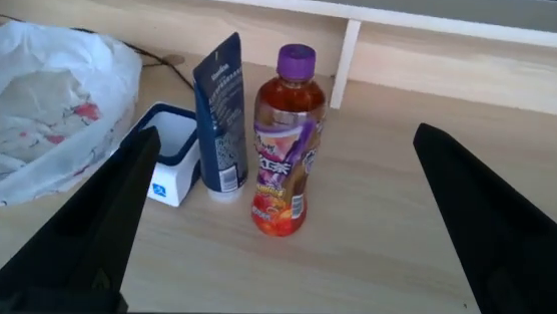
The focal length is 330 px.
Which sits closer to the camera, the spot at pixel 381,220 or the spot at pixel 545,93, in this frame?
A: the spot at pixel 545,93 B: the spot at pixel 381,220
B
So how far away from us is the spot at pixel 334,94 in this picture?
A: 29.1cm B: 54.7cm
B
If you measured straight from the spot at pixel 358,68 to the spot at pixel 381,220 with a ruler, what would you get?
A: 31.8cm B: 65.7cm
A
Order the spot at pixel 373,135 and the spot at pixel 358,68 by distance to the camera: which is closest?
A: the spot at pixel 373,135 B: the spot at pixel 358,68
A
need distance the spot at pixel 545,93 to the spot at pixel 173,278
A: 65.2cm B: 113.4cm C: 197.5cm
A
